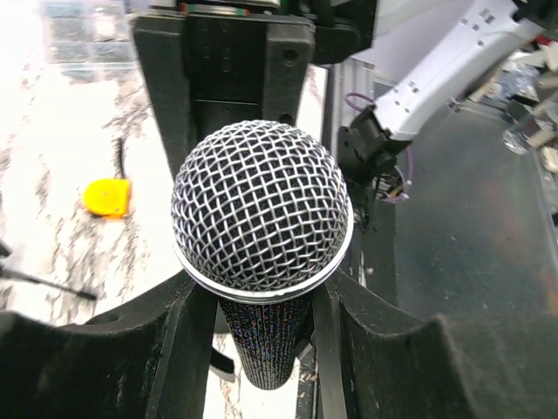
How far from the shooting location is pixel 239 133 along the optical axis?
0.332 ft

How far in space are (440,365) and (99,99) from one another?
2.106ft

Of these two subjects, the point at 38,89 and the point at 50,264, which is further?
the point at 38,89

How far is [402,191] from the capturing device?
63.4 cm

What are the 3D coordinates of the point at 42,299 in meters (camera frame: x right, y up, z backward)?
(-0.293, -0.106, -0.414)

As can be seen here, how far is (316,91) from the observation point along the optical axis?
69.9 centimetres

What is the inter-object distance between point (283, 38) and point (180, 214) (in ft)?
0.331

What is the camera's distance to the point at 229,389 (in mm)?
61

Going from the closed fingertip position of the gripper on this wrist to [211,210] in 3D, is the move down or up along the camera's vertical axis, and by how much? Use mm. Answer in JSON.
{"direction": "up", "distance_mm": 20}

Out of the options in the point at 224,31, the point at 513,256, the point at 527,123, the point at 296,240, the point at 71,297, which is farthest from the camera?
the point at 527,123

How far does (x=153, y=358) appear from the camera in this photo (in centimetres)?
3.1

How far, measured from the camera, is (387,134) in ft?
1.580

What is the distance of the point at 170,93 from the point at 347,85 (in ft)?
2.079

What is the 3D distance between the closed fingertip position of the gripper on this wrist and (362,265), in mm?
431

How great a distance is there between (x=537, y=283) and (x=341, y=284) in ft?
2.321

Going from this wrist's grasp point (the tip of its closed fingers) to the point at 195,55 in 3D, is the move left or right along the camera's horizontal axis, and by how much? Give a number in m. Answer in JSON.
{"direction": "left", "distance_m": 0.036}

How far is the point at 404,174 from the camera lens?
66.2cm

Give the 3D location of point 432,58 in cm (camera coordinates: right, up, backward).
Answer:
(18.8, 19.3, -42.1)

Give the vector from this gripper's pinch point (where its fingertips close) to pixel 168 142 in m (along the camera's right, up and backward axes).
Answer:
(-0.054, 0.056, -0.032)

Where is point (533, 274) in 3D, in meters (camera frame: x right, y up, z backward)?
(0.477, -0.115, -0.639)

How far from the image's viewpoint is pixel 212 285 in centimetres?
9.7

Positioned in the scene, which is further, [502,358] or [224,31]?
[224,31]

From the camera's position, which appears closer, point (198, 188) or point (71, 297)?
point (198, 188)

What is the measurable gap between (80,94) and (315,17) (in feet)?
1.524

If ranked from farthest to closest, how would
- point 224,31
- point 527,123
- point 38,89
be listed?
point 527,123 → point 38,89 → point 224,31

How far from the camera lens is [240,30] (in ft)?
0.529
